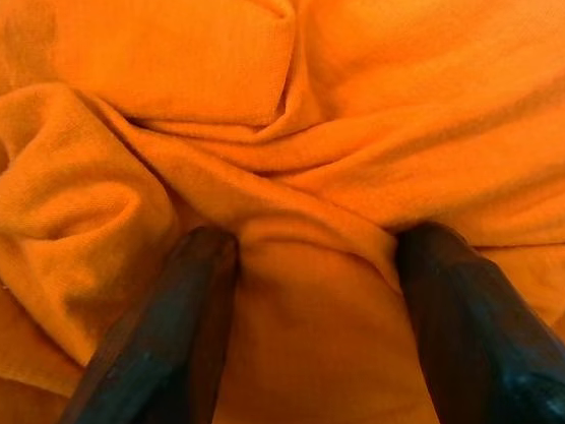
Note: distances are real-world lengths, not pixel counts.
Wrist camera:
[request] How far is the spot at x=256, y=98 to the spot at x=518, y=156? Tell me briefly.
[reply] About 5.7 centimetres, straight-line.
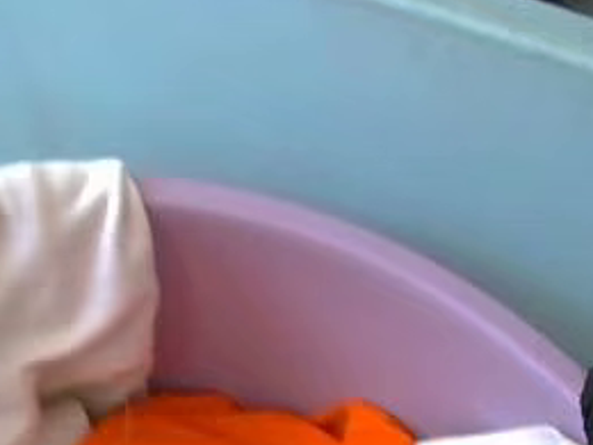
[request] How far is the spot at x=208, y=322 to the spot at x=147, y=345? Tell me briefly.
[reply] About 2.6 centimetres, straight-line.
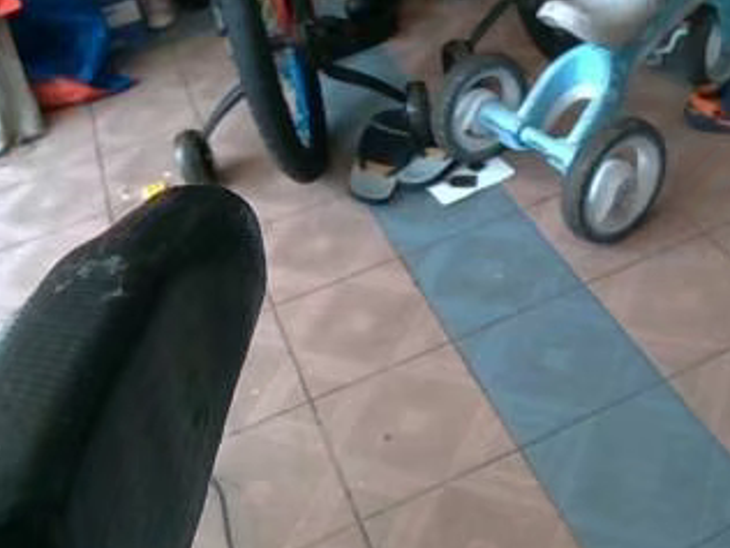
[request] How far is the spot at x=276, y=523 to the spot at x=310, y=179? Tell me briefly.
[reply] About 54.7 centimetres, straight-line.
